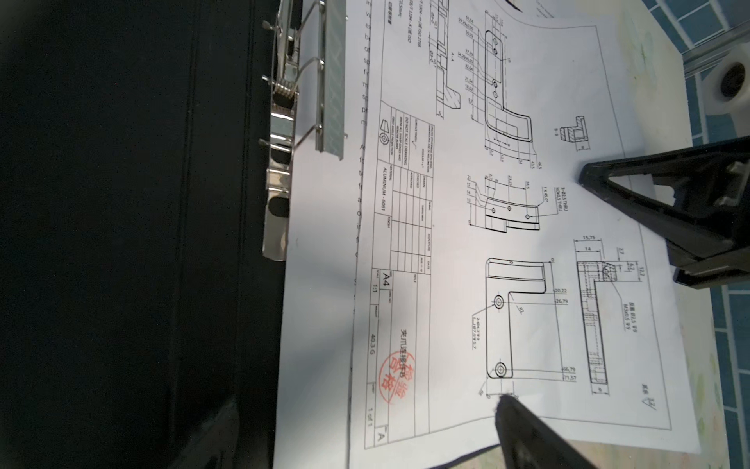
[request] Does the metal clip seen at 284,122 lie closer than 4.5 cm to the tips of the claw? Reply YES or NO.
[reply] NO
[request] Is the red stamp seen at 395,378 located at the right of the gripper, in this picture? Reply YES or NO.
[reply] YES
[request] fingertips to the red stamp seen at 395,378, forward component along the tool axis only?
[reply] 3 cm
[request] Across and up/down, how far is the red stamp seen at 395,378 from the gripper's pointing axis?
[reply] right by 2 cm; down by 2 cm
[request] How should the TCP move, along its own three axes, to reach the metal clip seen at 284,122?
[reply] left by 3 cm; up by 8 cm; forward by 6 cm
